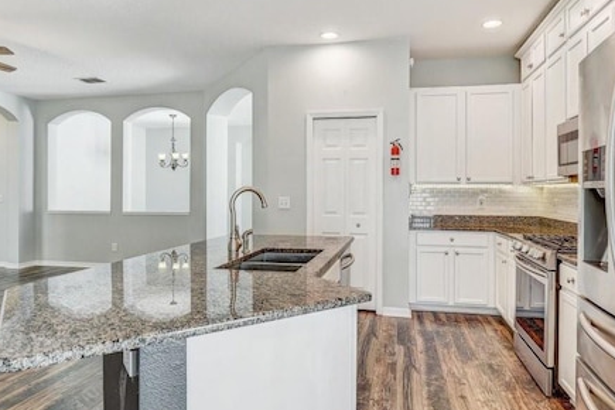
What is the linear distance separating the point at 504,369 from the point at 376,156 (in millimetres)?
2210

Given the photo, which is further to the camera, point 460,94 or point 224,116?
point 224,116

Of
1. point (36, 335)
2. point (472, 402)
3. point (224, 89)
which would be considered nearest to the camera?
point (36, 335)

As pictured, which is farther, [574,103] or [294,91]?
[294,91]

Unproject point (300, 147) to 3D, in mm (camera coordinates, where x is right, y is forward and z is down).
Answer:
(-71, 4640, -588)

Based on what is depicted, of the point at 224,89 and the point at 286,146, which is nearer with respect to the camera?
the point at 286,146

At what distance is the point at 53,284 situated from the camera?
153cm

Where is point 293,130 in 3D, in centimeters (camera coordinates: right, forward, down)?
(-14, 465, -76)

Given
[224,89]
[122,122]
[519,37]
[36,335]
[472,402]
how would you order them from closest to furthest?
[36,335], [472,402], [519,37], [224,89], [122,122]

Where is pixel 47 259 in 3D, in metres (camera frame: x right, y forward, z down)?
(-4.27, 7.56, 0.89)

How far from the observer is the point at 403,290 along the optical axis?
4.51 meters

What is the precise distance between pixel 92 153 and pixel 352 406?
904 centimetres

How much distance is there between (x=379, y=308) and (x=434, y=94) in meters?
2.28

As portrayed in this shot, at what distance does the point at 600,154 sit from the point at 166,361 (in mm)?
1559

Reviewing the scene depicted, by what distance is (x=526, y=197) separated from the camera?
4.90 meters

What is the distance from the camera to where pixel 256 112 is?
16.2 feet

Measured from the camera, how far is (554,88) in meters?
3.54

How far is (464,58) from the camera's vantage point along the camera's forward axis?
5.07m

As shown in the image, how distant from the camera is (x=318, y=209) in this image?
4.65 metres

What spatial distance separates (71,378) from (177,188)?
307 inches

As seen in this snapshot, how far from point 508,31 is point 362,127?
1613 millimetres

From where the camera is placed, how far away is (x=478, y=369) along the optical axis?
10.4 ft

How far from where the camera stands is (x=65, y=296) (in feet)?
4.49
